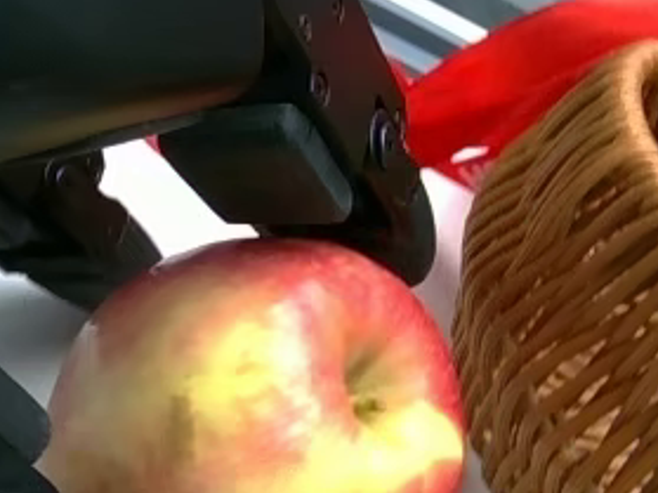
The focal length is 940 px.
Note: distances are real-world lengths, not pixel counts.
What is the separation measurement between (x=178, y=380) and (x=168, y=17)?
2.14 inches

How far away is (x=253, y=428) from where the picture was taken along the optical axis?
12.0 centimetres

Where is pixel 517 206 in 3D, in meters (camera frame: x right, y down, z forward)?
(0.038, -0.008, 0.198)

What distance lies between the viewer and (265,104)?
0.128m

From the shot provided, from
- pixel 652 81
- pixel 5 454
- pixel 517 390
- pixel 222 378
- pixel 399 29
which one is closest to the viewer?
pixel 5 454

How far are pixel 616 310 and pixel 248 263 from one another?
0.069m

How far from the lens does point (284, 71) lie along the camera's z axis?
0.124m

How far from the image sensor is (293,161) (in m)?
0.131

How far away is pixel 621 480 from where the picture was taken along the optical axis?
0.533 ft

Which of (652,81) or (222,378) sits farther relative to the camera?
(652,81)

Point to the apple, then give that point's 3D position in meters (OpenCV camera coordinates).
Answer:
(260, 435), at (-0.009, 0.025, 0.120)

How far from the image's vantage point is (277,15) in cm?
11.4

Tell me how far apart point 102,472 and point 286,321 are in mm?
33

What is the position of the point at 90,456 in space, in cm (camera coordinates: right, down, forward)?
(-3.3, 2.9, 12.5)

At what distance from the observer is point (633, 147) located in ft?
0.571

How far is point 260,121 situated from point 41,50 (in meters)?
0.056

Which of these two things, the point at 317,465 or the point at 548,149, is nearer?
the point at 317,465

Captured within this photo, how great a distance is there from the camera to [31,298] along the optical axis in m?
0.206
